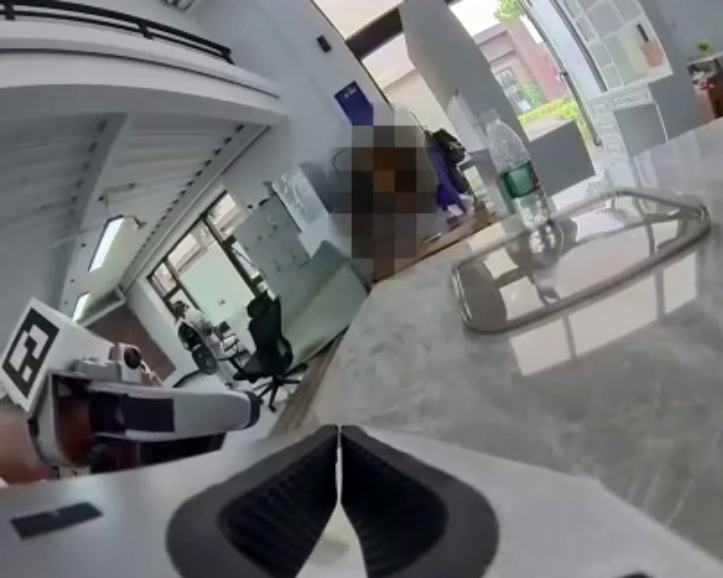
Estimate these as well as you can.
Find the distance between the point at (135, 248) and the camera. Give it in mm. 4017 mm
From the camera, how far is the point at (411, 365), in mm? 343 mm
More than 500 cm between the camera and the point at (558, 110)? no
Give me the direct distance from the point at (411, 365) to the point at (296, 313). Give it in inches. 123.1 in
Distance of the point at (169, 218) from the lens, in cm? 386.0 cm
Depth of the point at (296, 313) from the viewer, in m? 3.338 m
